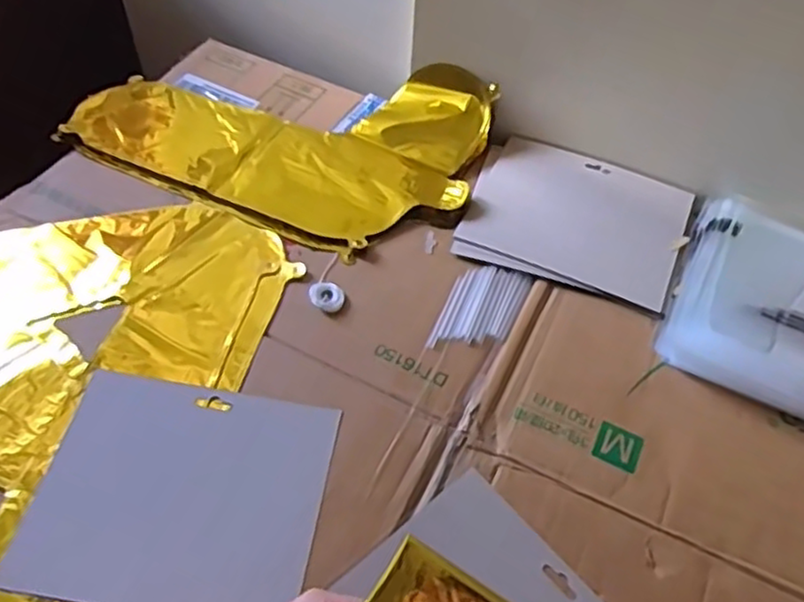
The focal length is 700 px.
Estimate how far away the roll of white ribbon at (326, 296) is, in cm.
59.6
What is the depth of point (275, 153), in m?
0.679
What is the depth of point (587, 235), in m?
0.667
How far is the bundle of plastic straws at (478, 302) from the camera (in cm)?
60.3
